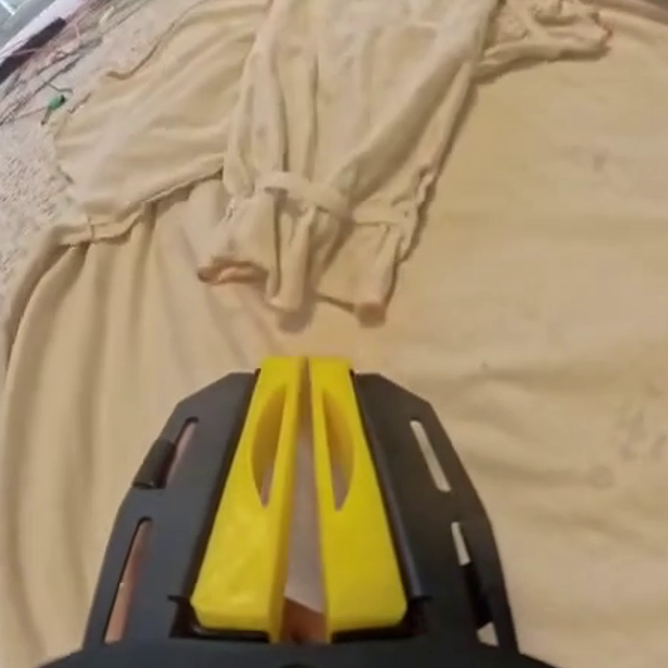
[request] Which one is closer to the lens, pixel x=245, y=292 or pixel x=145, y=197, in this image? Return JSON.
[reply] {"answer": "pixel x=245, y=292"}
[request] Estimate the camera's range to pixel x=513, y=539. Give it in m. Return JSON.
[reply] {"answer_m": 0.135}
[request] How distant is pixel x=23, y=401 from pixel x=544, y=290? Give it in m. Return JSON.
[reply] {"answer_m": 0.295}
[request] What depth would a depth sensor at the camera report for pixel x=43, y=203? Give it in m. Return JSON.
[reply] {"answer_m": 0.361}
[request] Looking at this photo, what's the depth of pixel x=434, y=175? Give it in m. Return JSON.
[reply] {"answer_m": 0.210}
